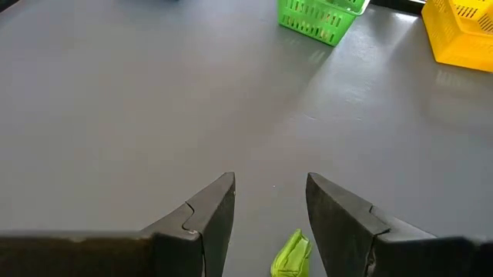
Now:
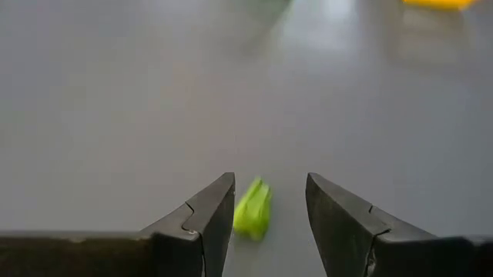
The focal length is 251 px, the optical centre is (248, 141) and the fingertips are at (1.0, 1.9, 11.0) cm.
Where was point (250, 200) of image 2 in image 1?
[291, 252]
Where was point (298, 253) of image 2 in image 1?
out of view
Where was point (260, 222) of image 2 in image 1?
[300, 274]
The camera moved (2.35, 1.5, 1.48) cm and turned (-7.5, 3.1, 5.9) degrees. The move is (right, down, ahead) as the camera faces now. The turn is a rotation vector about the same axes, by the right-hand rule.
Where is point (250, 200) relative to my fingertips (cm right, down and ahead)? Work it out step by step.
Match in image 1: (291, 252)
Lens distortion: small
Corrected for the turn = (291, 252) rotated by (7.5, -3.1, -5.9) degrees = (284, 210)
Shift in x = 284 - 250 = 34 px
Pixels from centre = 284 - 248 = 36 px
Depth = (focal length * move right - pixels from centre * move ahead) / shift = (251 * 2.35 - 36 * 1.48) / 34 = (589.85 - 53.28) / 34 = 536.57 / 34 = 15.8 cm
Right of the camera = (x - centre x) * depth / focal length = (250 - 248) * 15.8 / 251 = 0.1 cm
Down from the camera = (y - centre y) * depth / focal length = (200 - 141) * 15.8 / 251 = 3.7 cm
Offset = (right, down, depth) - fingertips = (0.1, 3.7, 15.8) - (1.0, 1.9, 11.0) = (-0.9, 1.8, 4.8) cm
Between the fingers? no
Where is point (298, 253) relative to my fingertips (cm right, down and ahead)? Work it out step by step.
Match in image 1: out of view, so can't triangulate
Estimated depth ≈ 16.5 cm
Right of the camera = (x - centre x) * depth / focal length = (298 - 248) * 16.5 / 251 = 3.3 cm
Down from the camera = (y - centre y) * depth / focal length = (253 - 141) * 16.5 / 251 = 7.4 cm
Offset = (right, down, depth) - fingertips = (3.3, 7.4, 16.5) - (1.0, 1.9, 11.0) = (2.3, 5.5, 5.5) cm
Between the fingers? no
